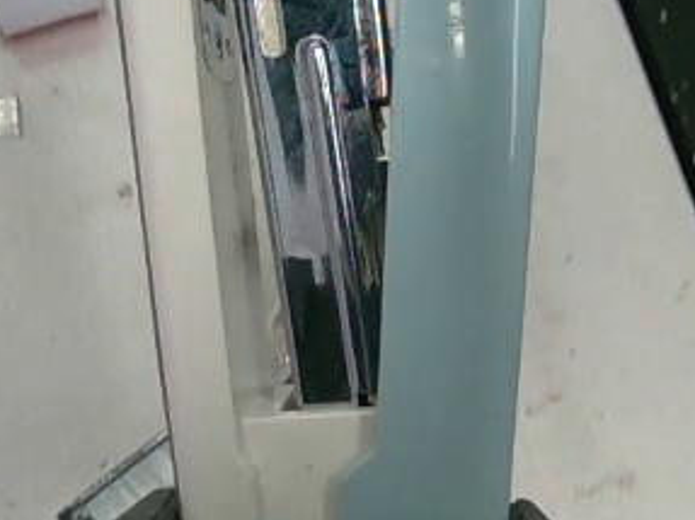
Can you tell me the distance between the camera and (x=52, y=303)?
1.142 ft

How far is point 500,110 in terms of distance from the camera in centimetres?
11.5

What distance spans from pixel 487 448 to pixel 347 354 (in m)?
0.020

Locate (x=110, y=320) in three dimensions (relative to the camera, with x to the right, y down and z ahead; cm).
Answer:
(-7.8, 2.1, 34.8)

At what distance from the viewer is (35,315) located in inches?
13.63

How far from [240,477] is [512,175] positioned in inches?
1.83

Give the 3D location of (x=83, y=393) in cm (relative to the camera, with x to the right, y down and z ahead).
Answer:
(-8.5, 4.3, 33.9)

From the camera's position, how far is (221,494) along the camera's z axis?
0.122 meters

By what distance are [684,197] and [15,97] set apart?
23.8cm

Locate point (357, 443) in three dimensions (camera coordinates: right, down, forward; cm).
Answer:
(0.1, 2.2, 12.2)

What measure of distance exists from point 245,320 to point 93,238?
245 mm

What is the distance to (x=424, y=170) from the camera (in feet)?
0.380

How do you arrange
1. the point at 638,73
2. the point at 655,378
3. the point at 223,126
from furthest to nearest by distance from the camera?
the point at 638,73
the point at 655,378
the point at 223,126

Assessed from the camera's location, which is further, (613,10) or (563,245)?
(613,10)

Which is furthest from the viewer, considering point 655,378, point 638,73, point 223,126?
point 638,73

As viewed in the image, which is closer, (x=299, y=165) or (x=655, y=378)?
(x=299, y=165)

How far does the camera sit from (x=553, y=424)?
34.9 centimetres

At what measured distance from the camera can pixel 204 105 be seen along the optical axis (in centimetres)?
11.9

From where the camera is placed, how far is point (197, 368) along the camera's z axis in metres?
0.121

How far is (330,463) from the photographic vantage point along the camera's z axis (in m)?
0.122

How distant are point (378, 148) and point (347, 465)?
0.037m

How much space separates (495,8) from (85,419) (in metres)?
0.255
